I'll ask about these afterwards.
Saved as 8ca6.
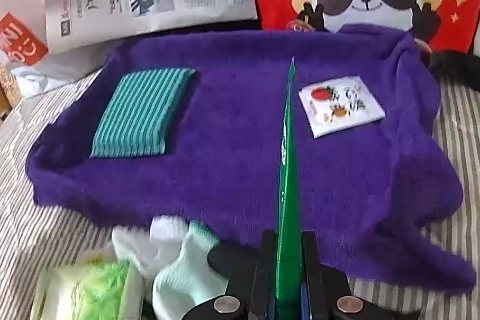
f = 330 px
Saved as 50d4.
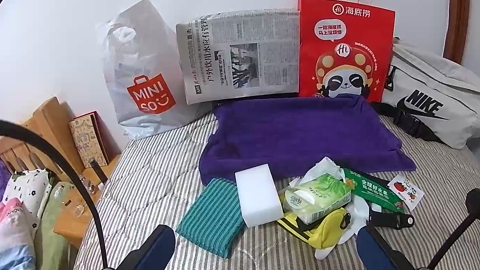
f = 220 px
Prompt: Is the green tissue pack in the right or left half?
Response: right

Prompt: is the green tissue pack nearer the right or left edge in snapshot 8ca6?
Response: left

